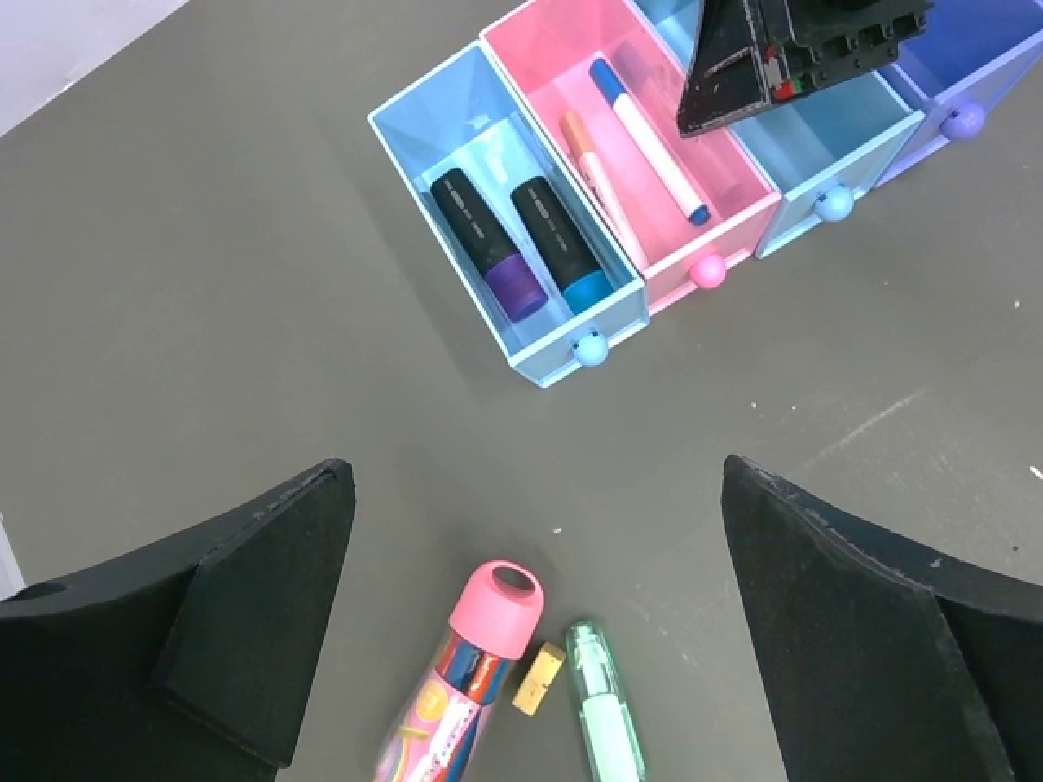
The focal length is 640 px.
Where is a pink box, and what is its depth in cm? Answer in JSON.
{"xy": [553, 57], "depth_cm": 38.4}
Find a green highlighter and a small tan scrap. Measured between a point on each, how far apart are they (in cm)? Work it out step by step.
Green highlighter: pixel (605, 727), depth ≈ 32.4 cm
Small tan scrap: pixel (536, 678), depth ≈ 32.9 cm
Gap across the image ≈ 4.2 cm
Depth gap = 32.9 - 32.4 = 0.5 cm
Straight-line distance = sqrt(gap across the image^2 + depth gap^2) = sqrt(4.2^2 + 0.5^2) = 4.2 cm
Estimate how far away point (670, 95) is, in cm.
34.7
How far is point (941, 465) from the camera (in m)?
0.332
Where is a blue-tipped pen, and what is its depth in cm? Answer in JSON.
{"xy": [654, 139], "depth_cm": 37.4}
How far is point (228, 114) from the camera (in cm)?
45.0
